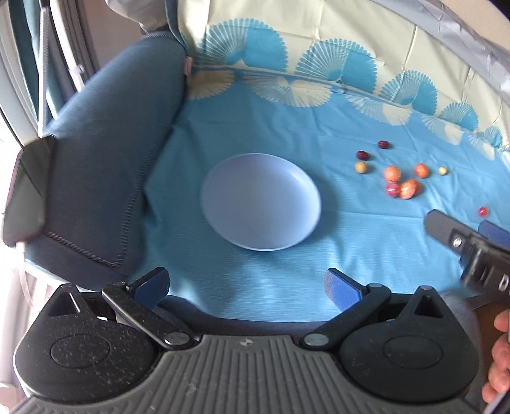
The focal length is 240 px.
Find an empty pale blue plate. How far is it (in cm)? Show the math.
Location: (261, 201)
Edges: (200, 202), (321, 202)
Span in the image = 321 - 200 = 121 px
Real span ~ 20.1 cm
Depth = focal length * real span / span in the image = 240 * 20.1 / 121 = 39.9 cm
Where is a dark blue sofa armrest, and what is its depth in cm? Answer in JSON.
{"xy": [105, 153], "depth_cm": 29.0}
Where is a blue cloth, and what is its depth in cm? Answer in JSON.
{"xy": [287, 121], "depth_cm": 54.2}
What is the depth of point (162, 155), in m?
0.445
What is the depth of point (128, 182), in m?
0.335
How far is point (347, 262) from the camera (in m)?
0.357
